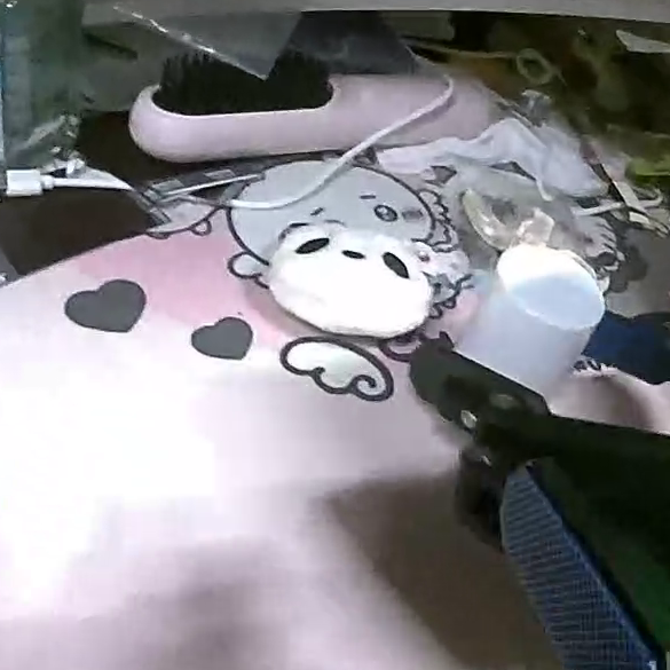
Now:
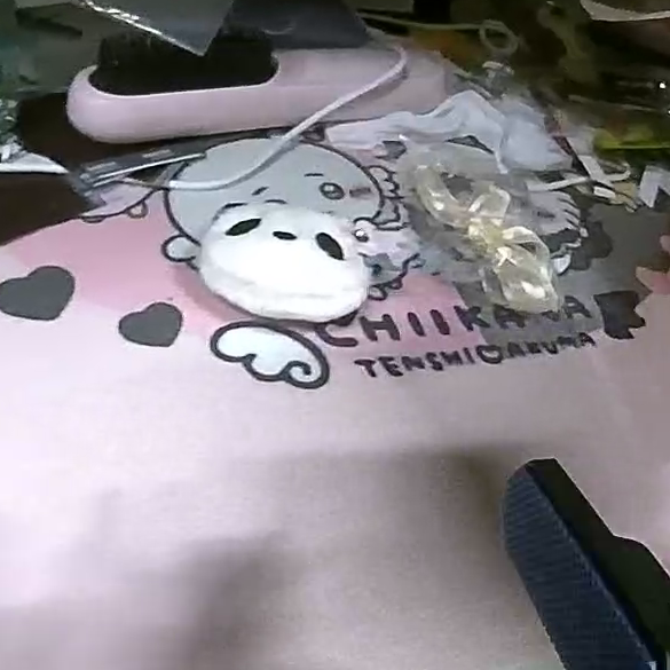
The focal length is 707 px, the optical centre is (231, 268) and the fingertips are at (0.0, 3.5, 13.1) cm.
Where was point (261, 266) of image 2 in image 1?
[330, 283]
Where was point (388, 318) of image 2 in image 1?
[445, 336]
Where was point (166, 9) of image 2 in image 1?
[225, 32]
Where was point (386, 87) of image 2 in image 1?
[434, 113]
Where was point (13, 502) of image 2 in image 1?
[49, 508]
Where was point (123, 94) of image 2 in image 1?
[185, 114]
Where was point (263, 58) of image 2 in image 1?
[320, 83]
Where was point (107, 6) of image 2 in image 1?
[169, 27]
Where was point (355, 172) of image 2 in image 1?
[406, 195]
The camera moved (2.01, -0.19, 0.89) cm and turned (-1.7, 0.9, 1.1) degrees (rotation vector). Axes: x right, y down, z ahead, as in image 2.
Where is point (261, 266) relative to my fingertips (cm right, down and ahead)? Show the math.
In image 1: (330, 283)
Lens distortion: small
Corrected for the turn = (330, 283) rotated by (1.7, -0.9, -1.1) degrees = (319, 260)
Parallax in x = 319 - 261 = 58 px
Pixels from centre = 319 - 231 = 88 px
Depth = (focal length × move right - pixels from centre × move ahead) / parallax = (707 × 2.01 - 88 × 0.89) / 58 = (1421.07 - 78.32) / 58 = 1342.75 / 58 = 23.2 cm
Right of the camera = (x - centre x) × depth / focal length = (261 - 231) × 23.2 / 707 = 1.0 cm
Down from the camera = (y - centre y) × depth / focal length = (266 - 268) × 23.2 / 707 = -0.1 cm
From the fingertips = (right, down, depth) - fingertips = (1.0, -0.1, 23.2) - (0.0, 3.5, 13.1) = (1.0, -3.6, 10.1) cm
Between the fingers? no
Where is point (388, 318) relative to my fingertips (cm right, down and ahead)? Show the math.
In image 1: (445, 336)
Lens distortion: too large to triangulate
Depth ≈ 25.4 cm
Right of the camera ≈ 5.8 cm
Down from the camera ≈ 1.8 cm
From the fingertips = (right, down, depth) - fingertips = (5.8, 1.8, 25.4) - (0.0, 3.5, 13.1) = (5.8, -1.7, 12.3) cm
Between the fingers? no
